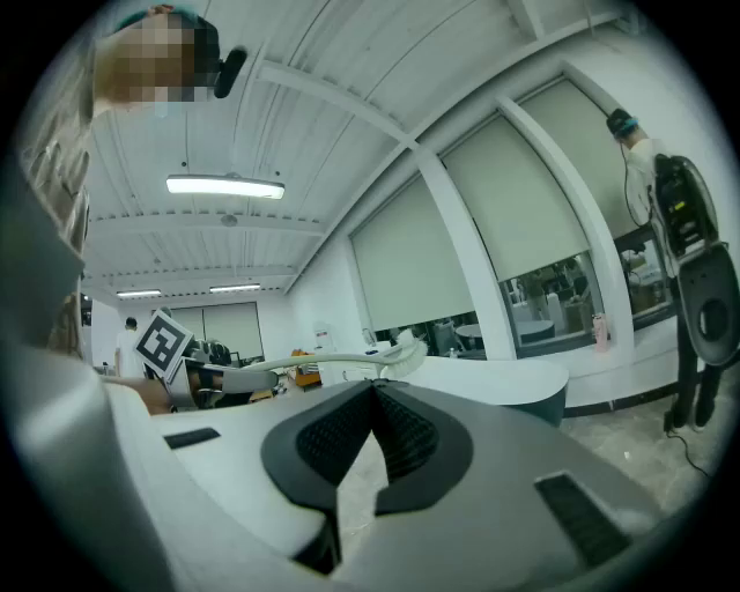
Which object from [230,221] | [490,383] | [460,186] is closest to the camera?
[490,383]

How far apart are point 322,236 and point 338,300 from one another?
44.55 inches

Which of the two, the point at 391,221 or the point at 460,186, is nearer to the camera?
the point at 460,186

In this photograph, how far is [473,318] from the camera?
169.6cm

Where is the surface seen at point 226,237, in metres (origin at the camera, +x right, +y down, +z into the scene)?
(-2.420, -0.952, 2.349)

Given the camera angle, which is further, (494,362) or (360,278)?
(360,278)

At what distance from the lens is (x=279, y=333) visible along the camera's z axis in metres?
5.005

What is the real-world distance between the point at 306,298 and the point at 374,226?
2679 millimetres

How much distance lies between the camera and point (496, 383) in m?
1.074

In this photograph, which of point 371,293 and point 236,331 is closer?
point 371,293

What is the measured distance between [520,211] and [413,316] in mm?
1464

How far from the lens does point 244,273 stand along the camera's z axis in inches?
137.54

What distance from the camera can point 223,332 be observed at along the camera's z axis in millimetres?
4322

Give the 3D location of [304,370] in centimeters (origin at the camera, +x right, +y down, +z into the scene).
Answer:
(-133.2, 153.0, 322.4)

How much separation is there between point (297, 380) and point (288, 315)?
2.716 metres

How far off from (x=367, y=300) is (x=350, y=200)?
4.675ft

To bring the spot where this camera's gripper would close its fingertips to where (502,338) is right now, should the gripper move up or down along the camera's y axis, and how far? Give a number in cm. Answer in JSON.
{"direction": "down", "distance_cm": 27.8}

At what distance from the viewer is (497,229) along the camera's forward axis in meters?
1.210

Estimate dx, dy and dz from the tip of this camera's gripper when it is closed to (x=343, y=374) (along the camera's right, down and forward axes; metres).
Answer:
(-0.318, 0.903, 1.871)

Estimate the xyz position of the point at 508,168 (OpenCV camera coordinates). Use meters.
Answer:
(1.142, -1.053, 1.038)

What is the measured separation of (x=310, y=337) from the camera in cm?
423.0

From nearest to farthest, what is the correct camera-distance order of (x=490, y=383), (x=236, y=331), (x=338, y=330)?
1. (x=490, y=383)
2. (x=338, y=330)
3. (x=236, y=331)

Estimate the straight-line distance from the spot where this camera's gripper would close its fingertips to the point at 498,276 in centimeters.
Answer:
156.9

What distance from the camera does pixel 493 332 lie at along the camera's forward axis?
1.177 meters

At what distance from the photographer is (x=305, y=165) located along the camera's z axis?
5.388ft

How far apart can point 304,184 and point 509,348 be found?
2.718 meters

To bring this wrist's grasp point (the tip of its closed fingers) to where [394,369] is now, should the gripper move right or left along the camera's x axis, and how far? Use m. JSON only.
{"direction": "right", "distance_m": 0.051}
